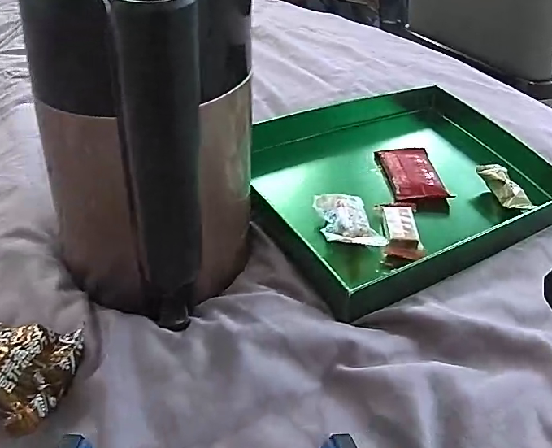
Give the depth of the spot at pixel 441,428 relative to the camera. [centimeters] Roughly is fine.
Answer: 25 cm
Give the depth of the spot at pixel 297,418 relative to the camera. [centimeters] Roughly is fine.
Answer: 26 cm
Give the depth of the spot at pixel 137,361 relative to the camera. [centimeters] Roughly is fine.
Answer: 28 cm
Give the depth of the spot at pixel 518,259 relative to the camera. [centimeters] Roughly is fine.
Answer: 38 cm
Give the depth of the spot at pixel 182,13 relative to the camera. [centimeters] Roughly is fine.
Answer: 16 cm
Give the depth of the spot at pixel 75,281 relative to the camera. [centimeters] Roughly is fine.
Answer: 34 cm
